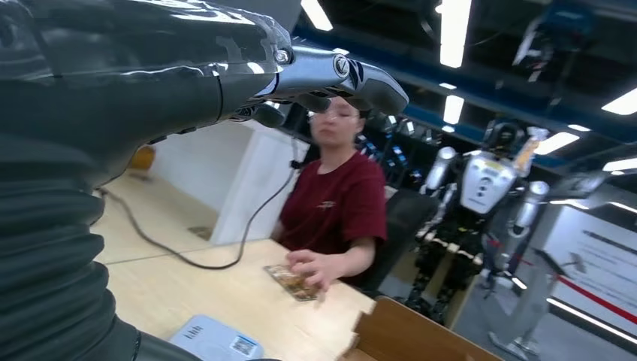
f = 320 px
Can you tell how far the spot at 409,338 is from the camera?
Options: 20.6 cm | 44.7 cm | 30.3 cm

30.3 cm

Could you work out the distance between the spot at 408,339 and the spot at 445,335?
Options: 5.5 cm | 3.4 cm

3.4 cm

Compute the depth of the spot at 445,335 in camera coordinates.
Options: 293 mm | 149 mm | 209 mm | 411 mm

293 mm

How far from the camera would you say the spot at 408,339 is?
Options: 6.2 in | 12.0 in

12.0 in

